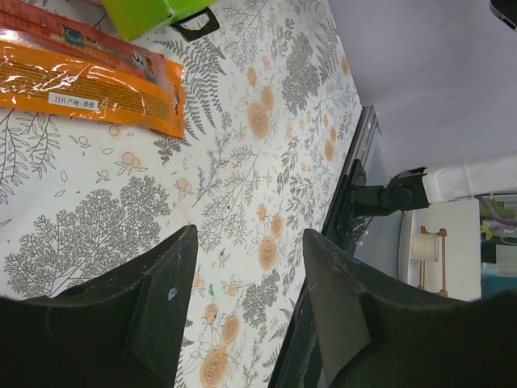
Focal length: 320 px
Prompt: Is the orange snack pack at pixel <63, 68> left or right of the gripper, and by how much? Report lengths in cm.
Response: left by 12.0 cm

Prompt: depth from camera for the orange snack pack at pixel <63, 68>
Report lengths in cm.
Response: 20.1 cm

